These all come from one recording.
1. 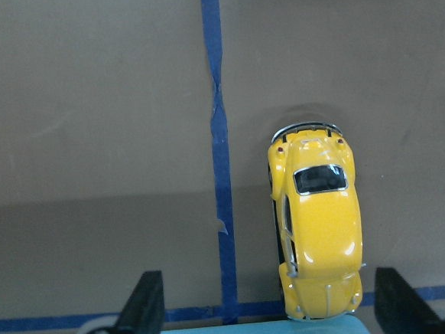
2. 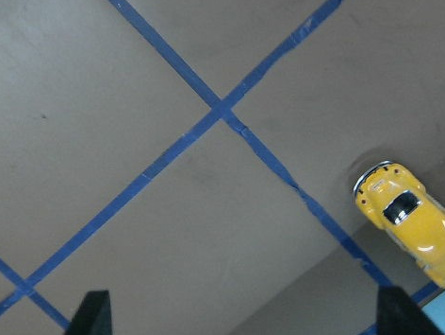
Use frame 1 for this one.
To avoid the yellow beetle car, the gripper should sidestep left.
